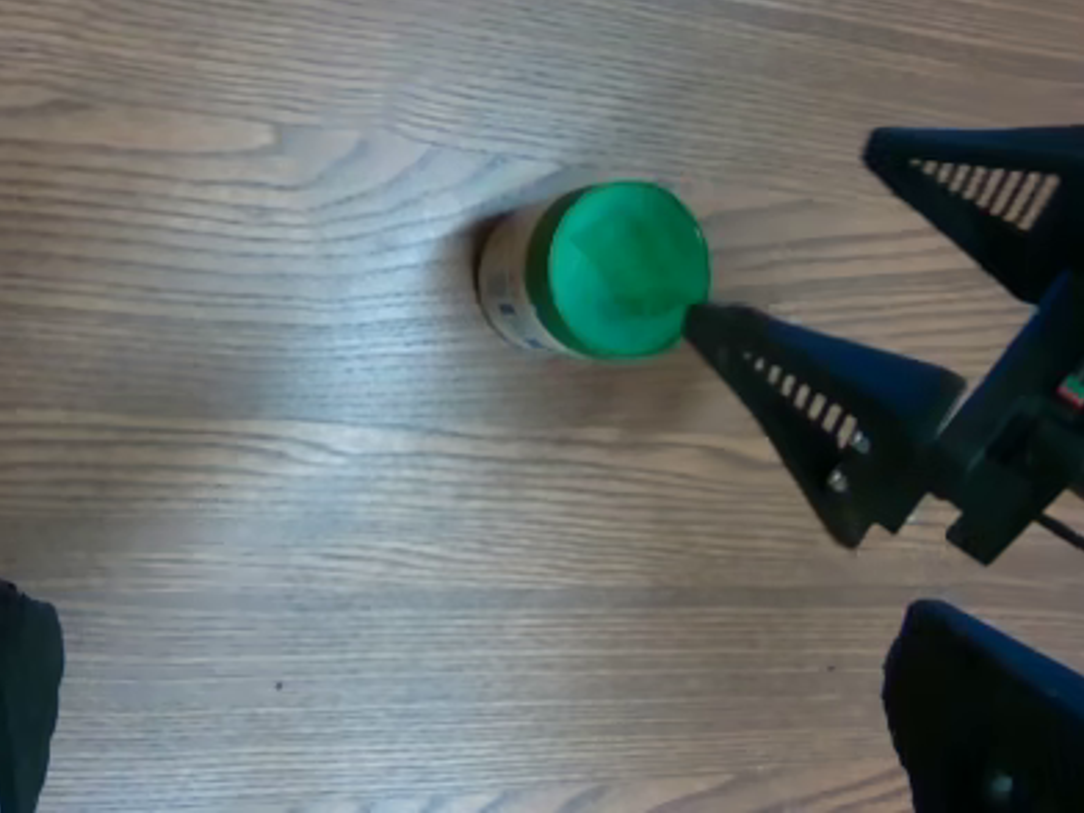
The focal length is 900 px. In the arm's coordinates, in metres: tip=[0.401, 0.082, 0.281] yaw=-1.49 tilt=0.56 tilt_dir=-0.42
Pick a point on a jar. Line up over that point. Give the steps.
Jar: pixel (618, 275)
Spot straight below the gripper: (258, 415)
Error right in the image: about 0.120 m
Error up in the image: about 0.056 m
Image right, in the arm's axes = (cos(yaw), sin(yaw)) = (cos(-1.49), sin(-1.49)) = (0.081, -0.997)
Image up, in the arm's axes = (-sin(yaw), cos(yaw)) = (0.997, 0.081)
Move = error right * image right + error up * image up = 0.120 * (0.081, -0.997) + 0.056 * (0.997, 0.081) = (0.066, -0.115) m
New position = tip + move = (0.401, 0.082) + (0.066, -0.115) = (0.467, -0.033) m
Length of the move = sqrt(0.066^2 + (-0.115)^2) = 0.133 m
Lined up before the move (within 0.02 m)? 0.133 >= 0.02, so no
